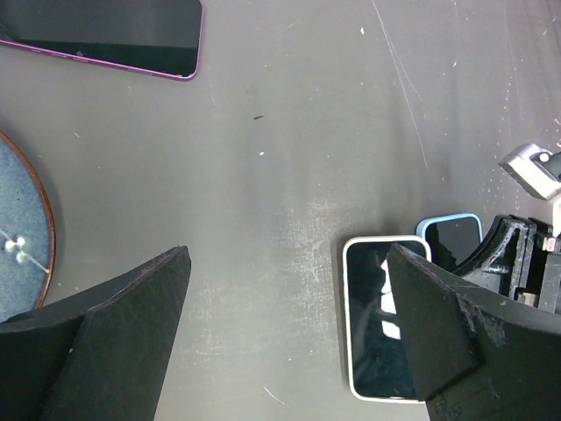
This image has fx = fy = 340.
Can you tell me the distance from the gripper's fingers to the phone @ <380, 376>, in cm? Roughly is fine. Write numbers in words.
twenty-four centimetres
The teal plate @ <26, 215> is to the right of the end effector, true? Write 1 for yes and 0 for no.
0
